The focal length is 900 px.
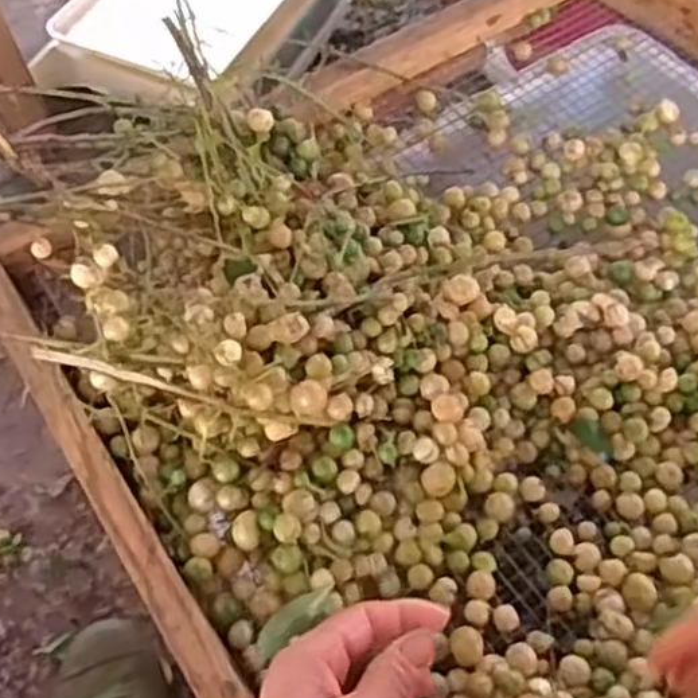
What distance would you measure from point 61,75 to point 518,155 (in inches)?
25.32

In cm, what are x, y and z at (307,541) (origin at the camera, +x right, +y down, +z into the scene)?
(-2.2, 9.9, 47.1)

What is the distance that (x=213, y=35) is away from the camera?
1003mm

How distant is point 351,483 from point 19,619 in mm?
429

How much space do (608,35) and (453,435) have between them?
37.8 centimetres

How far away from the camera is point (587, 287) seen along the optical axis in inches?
21.95

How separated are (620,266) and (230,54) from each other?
0.59 m

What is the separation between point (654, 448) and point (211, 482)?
24.7cm

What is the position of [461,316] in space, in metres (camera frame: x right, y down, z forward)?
(0.067, -0.019, 0.535)

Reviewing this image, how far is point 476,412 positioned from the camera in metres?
0.51

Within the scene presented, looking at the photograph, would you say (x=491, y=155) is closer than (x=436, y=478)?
No

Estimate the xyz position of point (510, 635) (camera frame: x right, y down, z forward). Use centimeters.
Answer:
(8.1, 14.3, 45.9)

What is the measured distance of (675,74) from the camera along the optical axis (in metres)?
0.68

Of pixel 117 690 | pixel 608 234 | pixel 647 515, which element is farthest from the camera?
pixel 117 690

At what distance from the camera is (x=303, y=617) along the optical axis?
459 mm

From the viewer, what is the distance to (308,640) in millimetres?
390

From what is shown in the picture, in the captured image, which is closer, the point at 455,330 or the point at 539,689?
the point at 539,689

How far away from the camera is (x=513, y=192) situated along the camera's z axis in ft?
2.01

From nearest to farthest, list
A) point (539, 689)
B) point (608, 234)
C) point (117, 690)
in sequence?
point (539, 689) → point (608, 234) → point (117, 690)

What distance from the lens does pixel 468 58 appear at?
697 millimetres

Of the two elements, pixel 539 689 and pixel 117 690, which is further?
pixel 117 690

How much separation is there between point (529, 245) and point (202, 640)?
31.9 centimetres

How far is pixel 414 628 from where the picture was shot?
1.348 feet
